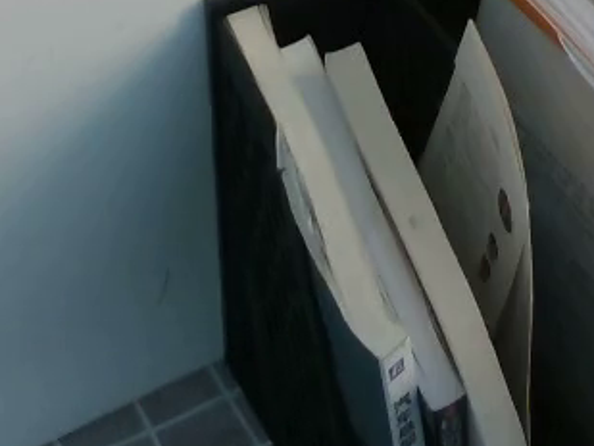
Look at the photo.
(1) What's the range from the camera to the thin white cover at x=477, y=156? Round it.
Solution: 0.52 metres
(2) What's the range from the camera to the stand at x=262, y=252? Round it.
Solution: 0.58 metres
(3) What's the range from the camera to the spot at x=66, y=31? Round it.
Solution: 0.49 metres
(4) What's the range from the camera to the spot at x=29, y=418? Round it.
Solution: 0.66 metres
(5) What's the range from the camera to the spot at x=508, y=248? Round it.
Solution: 0.50 metres
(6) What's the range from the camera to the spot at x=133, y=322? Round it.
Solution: 0.66 metres
